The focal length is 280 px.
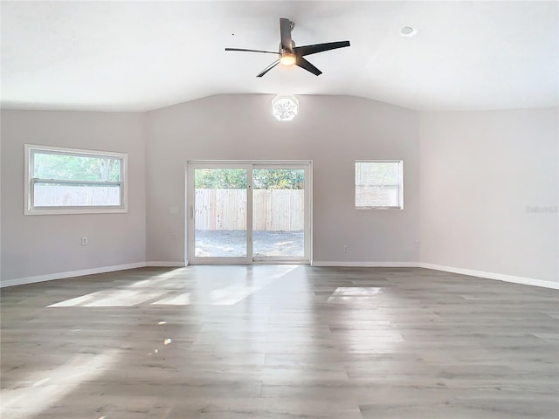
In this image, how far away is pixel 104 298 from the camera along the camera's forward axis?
137 inches

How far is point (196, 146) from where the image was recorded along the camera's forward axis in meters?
5.22

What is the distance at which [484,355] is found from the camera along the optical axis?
7.22 feet

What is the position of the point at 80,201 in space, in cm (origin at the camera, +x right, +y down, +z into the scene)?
(-337, -14, 470)

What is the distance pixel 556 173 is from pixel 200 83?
5677 millimetres

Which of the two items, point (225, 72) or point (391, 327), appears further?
point (225, 72)

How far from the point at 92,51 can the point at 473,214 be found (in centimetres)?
600

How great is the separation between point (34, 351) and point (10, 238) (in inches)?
109

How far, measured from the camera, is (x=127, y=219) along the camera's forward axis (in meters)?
5.06

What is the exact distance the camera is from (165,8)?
276 cm

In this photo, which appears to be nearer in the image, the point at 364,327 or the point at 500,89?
the point at 364,327

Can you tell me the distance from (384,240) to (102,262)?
16.7ft

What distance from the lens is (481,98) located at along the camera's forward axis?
4320 millimetres

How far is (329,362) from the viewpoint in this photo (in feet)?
6.89

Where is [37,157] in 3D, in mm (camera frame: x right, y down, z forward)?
(-3798, -814, 4340)

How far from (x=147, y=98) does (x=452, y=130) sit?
5299 mm

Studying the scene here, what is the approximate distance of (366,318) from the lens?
9.50ft

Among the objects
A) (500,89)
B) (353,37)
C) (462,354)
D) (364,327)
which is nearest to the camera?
(462,354)

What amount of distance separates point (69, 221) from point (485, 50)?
636cm

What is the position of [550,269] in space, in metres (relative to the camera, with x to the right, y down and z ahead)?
(4.00, 0.88, 4.09)

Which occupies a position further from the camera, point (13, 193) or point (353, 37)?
point (13, 193)

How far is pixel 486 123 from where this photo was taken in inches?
182

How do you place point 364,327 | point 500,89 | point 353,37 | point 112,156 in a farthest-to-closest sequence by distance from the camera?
point 112,156 > point 500,89 > point 353,37 > point 364,327
